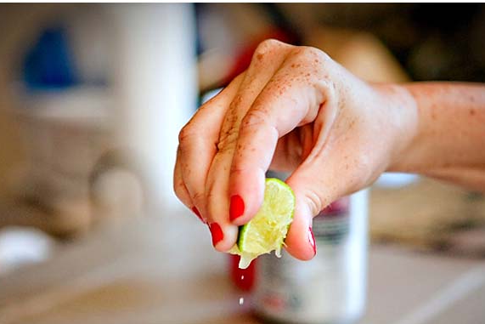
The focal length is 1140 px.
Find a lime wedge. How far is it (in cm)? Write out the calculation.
Position in the image: (267, 224)
Endpoints: (242, 269), (287, 184)
Size in the image = sqrt((287 - 242)^2 + (269 - 184)^2) = 96 px
Real size: about 4.3 cm
Distance from the camera = focal length * real size / size in the image = 1140 * 4.3 / 96 = 51.1 cm
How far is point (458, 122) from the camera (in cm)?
65.6
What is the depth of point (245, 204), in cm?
49.4
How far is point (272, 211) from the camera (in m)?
0.512
